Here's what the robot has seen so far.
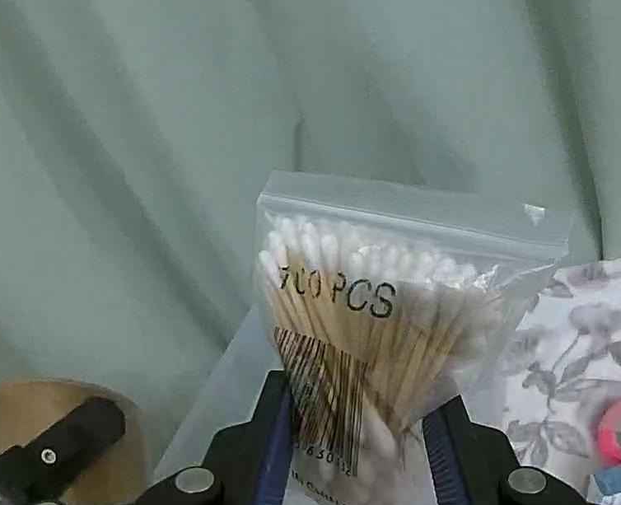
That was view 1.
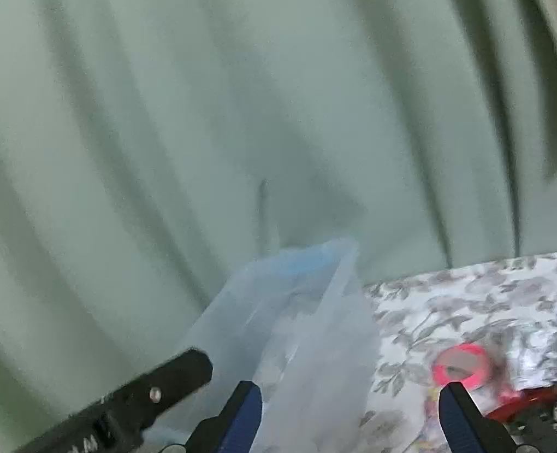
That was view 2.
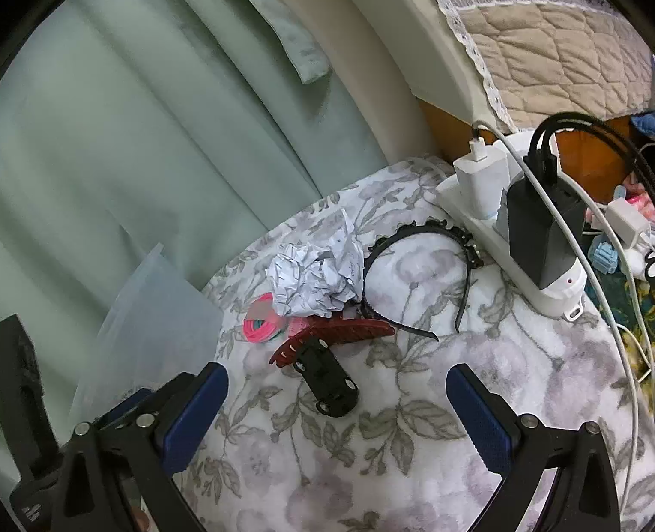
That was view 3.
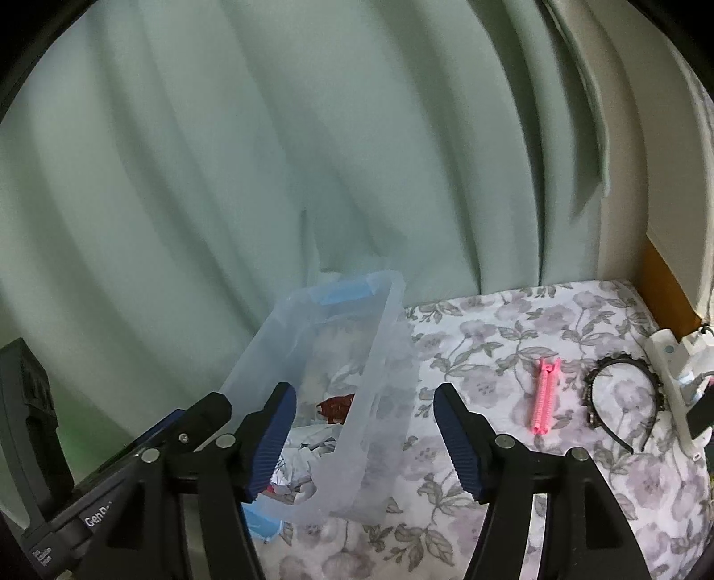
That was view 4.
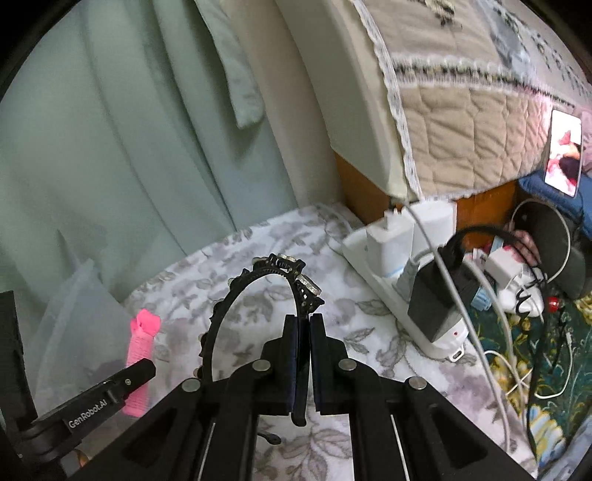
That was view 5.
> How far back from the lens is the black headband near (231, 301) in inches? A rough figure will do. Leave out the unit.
6
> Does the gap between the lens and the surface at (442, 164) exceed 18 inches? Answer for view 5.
nope
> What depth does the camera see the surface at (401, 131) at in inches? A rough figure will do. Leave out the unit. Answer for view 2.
18
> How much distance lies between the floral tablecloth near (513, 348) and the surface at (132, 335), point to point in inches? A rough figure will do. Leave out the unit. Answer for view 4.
23
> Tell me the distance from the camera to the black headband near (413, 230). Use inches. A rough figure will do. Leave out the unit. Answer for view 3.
11
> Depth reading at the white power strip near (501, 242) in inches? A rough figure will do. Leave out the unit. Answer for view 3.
7
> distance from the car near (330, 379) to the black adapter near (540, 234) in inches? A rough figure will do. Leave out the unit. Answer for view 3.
7
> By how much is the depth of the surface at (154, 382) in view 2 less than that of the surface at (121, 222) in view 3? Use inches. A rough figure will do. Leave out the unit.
12
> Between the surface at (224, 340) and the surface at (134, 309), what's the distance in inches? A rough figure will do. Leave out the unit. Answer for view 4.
7
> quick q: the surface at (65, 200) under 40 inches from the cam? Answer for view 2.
yep
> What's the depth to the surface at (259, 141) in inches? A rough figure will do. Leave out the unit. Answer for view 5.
13
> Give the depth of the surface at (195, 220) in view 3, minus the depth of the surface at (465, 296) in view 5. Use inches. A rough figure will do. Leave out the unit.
13
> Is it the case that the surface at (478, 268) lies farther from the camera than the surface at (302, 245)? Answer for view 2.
nope
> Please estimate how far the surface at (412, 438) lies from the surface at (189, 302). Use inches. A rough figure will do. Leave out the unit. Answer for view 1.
18
